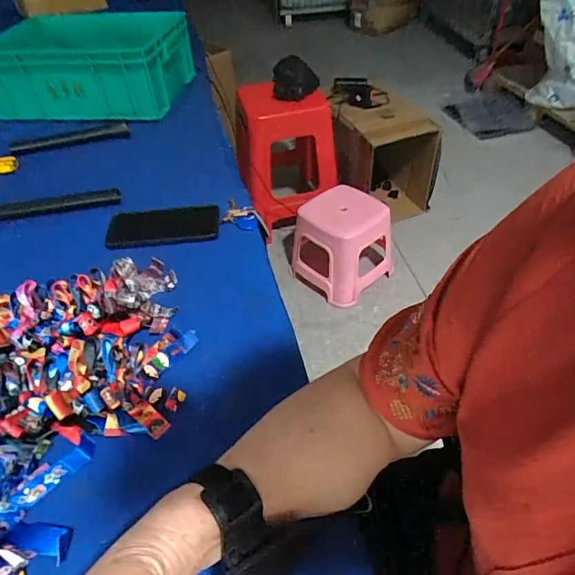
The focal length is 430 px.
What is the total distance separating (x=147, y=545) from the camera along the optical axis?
25.9 centimetres

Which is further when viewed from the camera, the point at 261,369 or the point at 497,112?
the point at 497,112

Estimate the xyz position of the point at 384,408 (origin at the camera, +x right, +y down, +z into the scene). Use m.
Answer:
(0.081, 0.101, 0.360)

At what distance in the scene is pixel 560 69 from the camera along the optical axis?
79.68 inches

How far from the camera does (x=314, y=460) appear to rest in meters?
0.341

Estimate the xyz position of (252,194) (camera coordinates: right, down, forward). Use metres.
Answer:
(-0.118, -0.318, 1.470)

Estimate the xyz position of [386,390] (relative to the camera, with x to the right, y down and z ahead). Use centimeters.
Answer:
(8.0, 8.3, 35.0)

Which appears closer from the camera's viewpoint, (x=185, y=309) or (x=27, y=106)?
(x=185, y=309)

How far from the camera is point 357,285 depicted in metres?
1.455

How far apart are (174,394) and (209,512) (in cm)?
16.4

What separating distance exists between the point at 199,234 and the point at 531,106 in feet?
7.422

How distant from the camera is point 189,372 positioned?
0.481 metres

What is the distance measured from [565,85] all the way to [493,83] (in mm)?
478

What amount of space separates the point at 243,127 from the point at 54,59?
63.1cm

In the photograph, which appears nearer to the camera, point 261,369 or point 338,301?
point 261,369

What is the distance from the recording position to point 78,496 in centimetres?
40.2

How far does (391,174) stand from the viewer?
1781mm

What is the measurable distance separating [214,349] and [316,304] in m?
1.004

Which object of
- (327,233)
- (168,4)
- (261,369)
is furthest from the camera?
(168,4)

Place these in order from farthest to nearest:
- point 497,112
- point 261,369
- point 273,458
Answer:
1. point 497,112
2. point 261,369
3. point 273,458

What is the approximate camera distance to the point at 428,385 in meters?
0.318

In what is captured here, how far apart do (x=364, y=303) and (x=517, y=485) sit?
1228 millimetres

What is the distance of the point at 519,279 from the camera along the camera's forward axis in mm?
247
